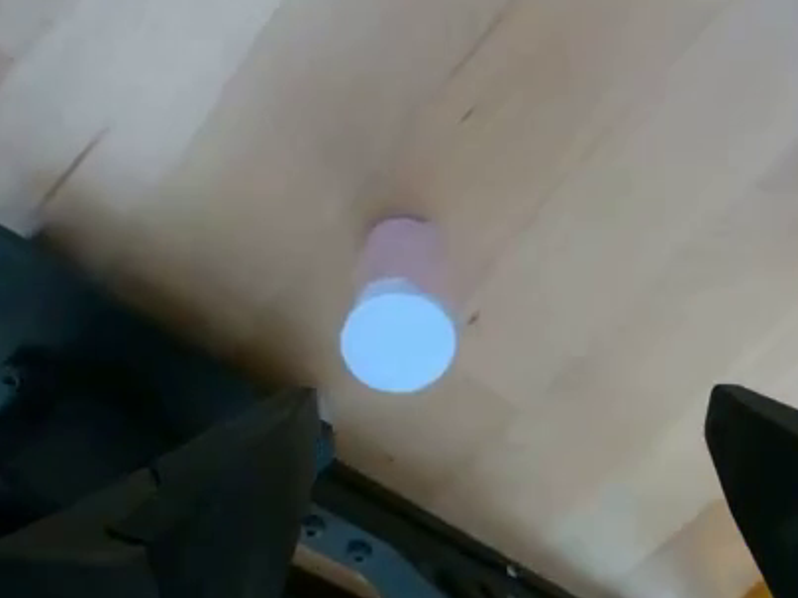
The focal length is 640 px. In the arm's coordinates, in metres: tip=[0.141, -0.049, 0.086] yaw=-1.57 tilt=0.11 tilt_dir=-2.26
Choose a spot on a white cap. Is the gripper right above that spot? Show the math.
White cap: at (397, 329)
Where the gripper would land: (454, 237)
Error right in the picture ≈ -0.019 m
Error up in the picture ≈ -0.003 m
Picture right, in the arm's axes = (cos(yaw), sin(yaw)) = (cos(-1.57), sin(-1.57)) = (0.001, -1.000)
Picture up, in the arm's axes = (-sin(yaw), cos(yaw)) = (1.000, 0.001)
Move = error right · picture right + error up · picture up = -0.019 · (0.001, -1.000) + (-0.003) · (1.000, 0.001) = (-0.003, 0.019) m
Target = tip + move = (0.141, -0.049) + (-0.003, 0.019) = (0.138, -0.030) m
Length of the move = √((-0.003)² + 0.019²) = 0.019 m
Lined up (within 0.02 m)? 0.019 < 0.02, so yes
